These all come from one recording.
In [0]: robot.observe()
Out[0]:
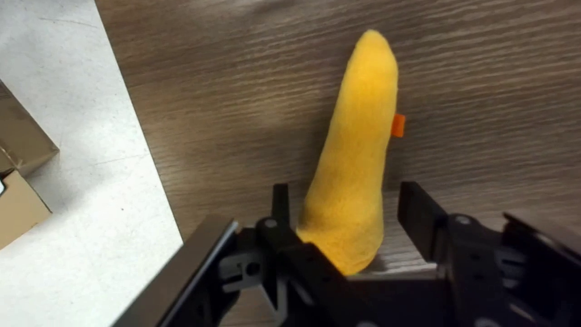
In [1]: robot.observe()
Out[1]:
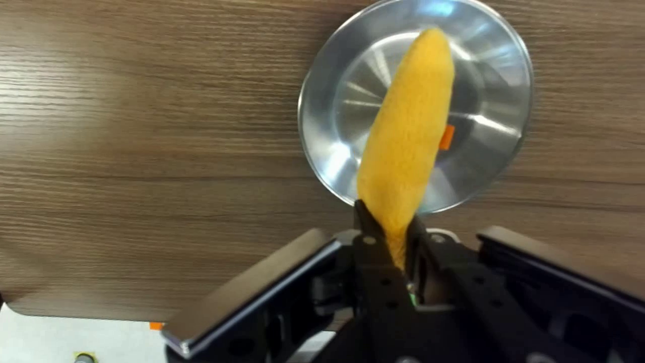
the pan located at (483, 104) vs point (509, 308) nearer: Point (509, 308)
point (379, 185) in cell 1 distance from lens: 0.150 m
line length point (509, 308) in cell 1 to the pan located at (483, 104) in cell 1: 0.171 m
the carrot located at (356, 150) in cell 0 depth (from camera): 0.141 m
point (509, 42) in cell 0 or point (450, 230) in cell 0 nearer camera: Point (450, 230) in cell 0
